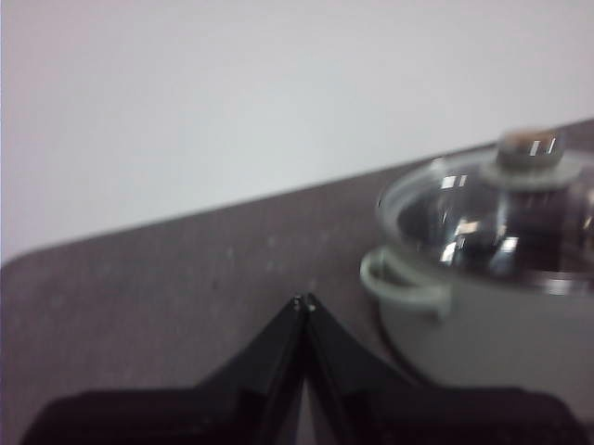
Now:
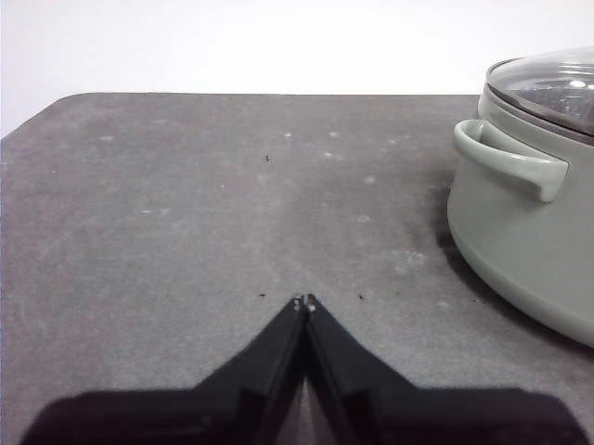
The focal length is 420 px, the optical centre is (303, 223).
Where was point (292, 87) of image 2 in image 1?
[225, 198]
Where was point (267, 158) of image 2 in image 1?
[216, 285]
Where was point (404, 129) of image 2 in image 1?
[332, 220]
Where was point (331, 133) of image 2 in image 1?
[269, 242]
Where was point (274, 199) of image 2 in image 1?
[229, 332]
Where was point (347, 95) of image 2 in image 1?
[276, 193]
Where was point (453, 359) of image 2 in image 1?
out of view
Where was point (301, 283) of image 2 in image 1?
hidden
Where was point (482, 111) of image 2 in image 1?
[380, 240]
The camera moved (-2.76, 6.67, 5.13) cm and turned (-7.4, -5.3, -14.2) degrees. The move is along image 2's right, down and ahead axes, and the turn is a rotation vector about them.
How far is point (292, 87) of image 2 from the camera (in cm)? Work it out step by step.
In image 1: (225, 198)
Lens distortion: small
Corrected for the turn = (225, 198) rotated by (7.4, 5.3, 14.2) degrees = (278, 130)
Disparity in y = 130 − 87 = 43 px
Pixels from centre = 130 − 223 = -93 px
Depth = (focal length × move down − pixels from centre × move ahead) / disparity = (420 × 6.67 − (-93) × 5.13) / 43 = (2801.4 − (-477.09)) / 43 = 3278.49 / 43 = 76.2 cm
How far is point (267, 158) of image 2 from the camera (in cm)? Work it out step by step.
In image 1: (216, 285)
Lens distortion: small
Corrected for the turn = (216, 285) rotated by (7.4, 5.3, 14.2) degrees = (250, 212)
Disparity in y = 212 − 158 = 54 px
Pixels from centre = 212 − 223 = -11 px
Depth = (focal length × move down − pixels from centre × move ahead) / disparity = (420 × 6.67 − (-11) × 5.13) / 54 = (2801.4 − (-56.43)) / 54 = 2857.83 / 54 = 52.9 cm
